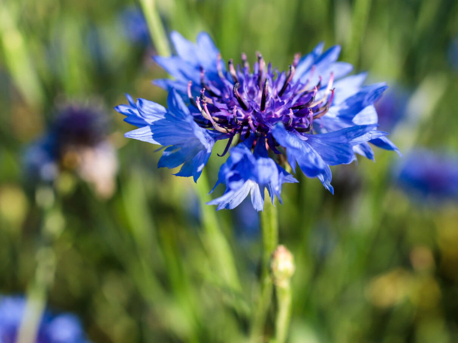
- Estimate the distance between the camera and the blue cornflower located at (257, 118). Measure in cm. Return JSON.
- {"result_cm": 9.7}
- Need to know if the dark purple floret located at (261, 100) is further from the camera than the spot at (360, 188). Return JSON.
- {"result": false}
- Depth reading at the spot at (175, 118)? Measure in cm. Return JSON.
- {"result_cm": 8.9}
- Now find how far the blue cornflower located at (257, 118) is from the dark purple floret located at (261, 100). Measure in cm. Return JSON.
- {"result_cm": 0.3}
